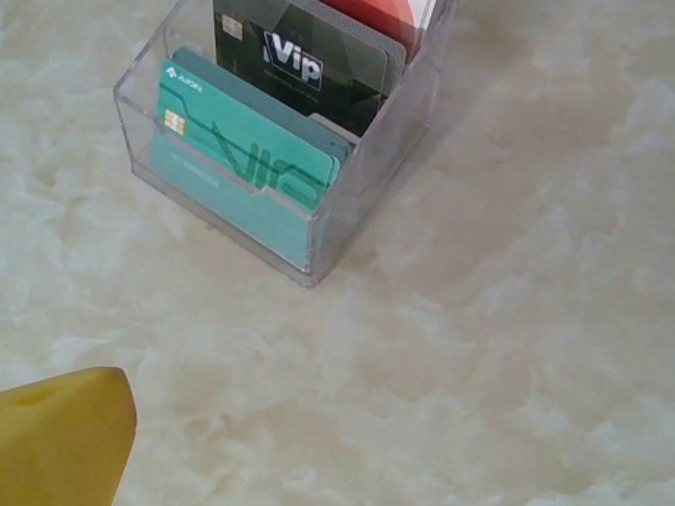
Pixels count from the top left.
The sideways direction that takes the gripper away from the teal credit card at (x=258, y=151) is right.
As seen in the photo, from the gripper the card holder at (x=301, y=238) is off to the left.
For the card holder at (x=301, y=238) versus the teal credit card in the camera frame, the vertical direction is down.
